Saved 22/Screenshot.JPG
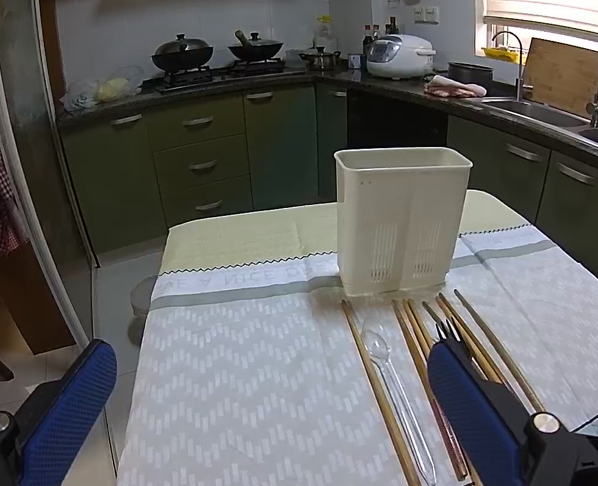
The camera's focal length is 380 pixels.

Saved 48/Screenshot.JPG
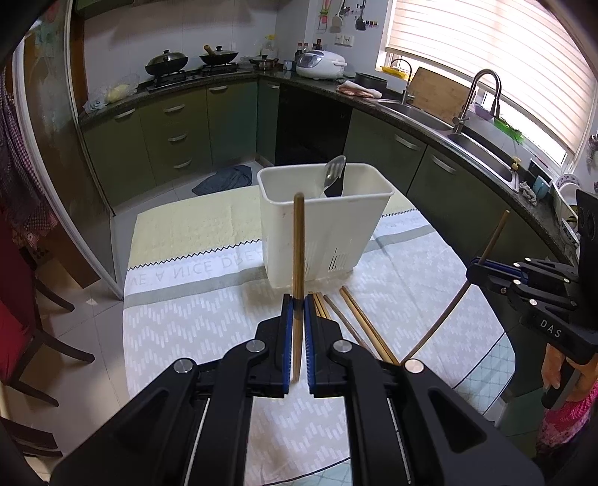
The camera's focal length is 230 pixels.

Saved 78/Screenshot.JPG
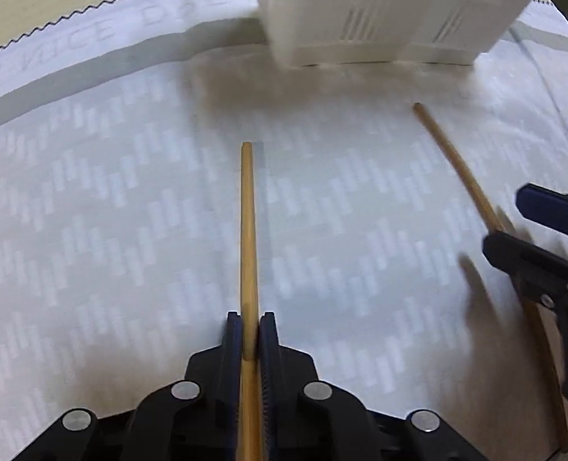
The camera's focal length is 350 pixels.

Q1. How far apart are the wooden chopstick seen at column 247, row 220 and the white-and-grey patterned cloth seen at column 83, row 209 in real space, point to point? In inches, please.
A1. 2.8 inches

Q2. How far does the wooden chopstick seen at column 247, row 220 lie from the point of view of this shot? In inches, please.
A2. 5.3 inches

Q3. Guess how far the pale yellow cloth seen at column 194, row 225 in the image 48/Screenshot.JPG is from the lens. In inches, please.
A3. 15.3 inches

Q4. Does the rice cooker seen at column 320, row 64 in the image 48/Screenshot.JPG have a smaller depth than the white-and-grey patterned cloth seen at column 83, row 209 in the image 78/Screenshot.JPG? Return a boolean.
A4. False

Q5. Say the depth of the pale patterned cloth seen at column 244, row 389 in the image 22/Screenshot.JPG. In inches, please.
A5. 12.8 inches

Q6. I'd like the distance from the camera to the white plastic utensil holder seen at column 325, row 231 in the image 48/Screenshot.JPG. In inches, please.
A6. 9.8 inches

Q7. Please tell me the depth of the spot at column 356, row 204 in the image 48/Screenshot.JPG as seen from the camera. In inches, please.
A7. 8.9 inches

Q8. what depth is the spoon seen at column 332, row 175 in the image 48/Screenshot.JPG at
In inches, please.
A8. 10.4 inches

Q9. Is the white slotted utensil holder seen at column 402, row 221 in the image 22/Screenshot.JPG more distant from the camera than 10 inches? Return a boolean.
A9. True

